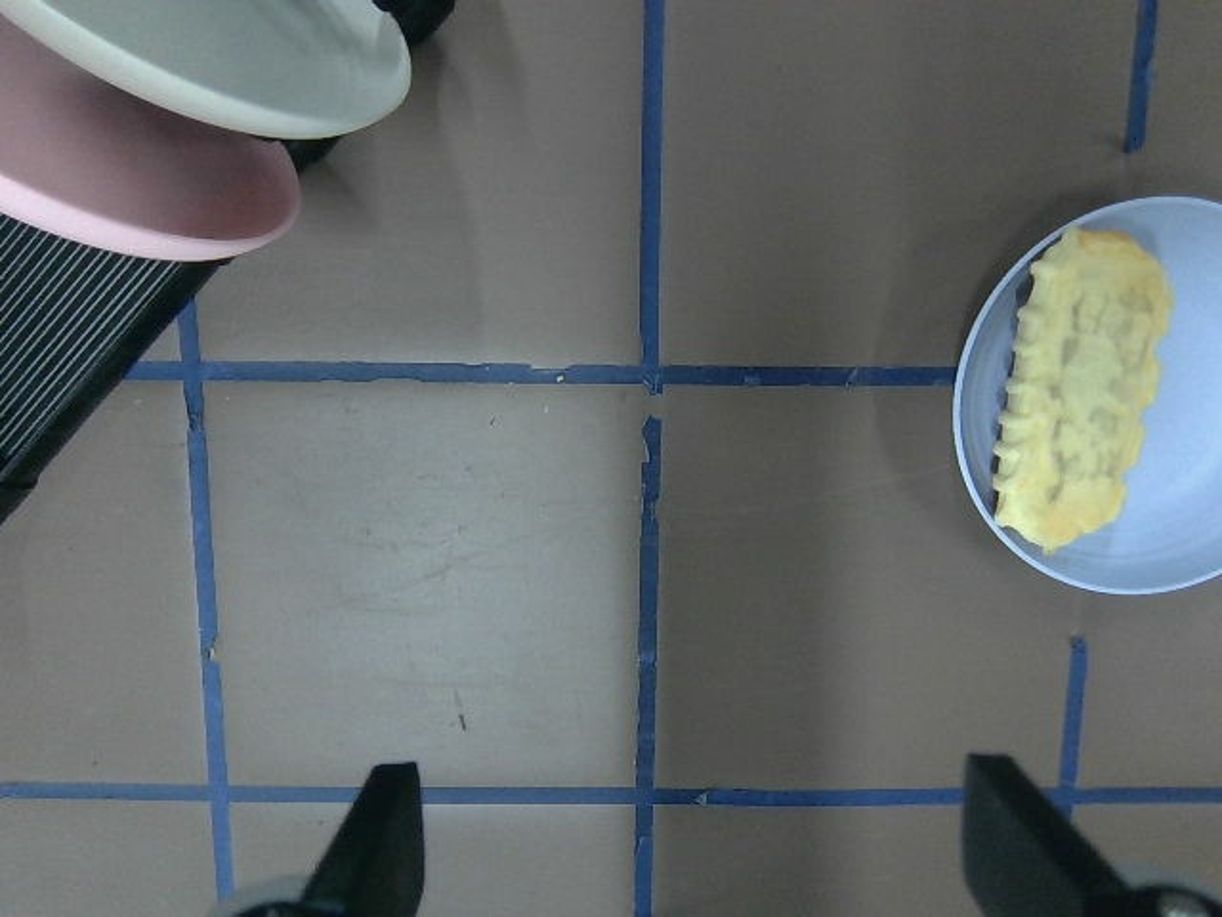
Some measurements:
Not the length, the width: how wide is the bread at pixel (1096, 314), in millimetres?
66
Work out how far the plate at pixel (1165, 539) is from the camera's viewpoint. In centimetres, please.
47.2
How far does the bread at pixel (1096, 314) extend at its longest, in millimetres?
155
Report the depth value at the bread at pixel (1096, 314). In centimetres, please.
41.2
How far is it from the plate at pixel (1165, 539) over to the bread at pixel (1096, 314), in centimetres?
14.4
